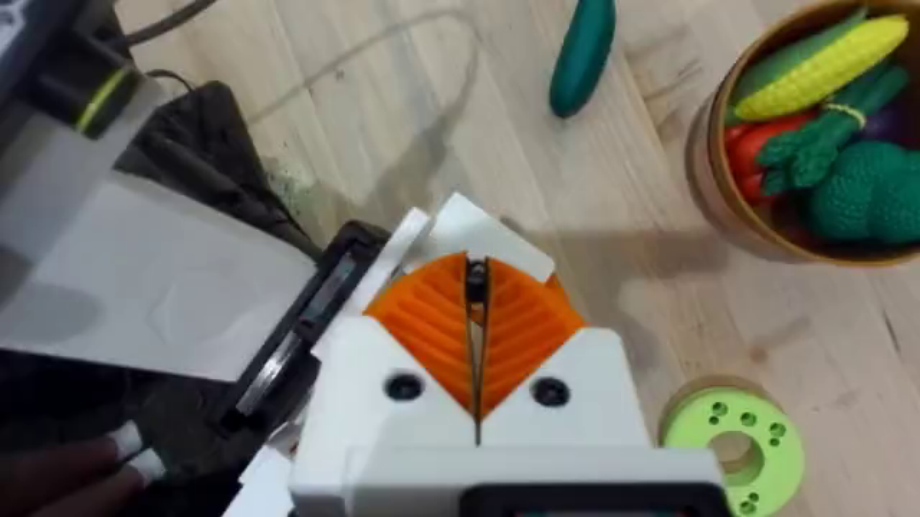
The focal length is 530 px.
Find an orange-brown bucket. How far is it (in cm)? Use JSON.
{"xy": [748, 216], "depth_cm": 27.9}
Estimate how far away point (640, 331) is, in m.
0.382
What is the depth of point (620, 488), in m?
0.089
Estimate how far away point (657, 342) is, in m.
0.380
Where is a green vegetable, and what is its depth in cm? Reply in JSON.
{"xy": [584, 53], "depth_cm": 35.0}
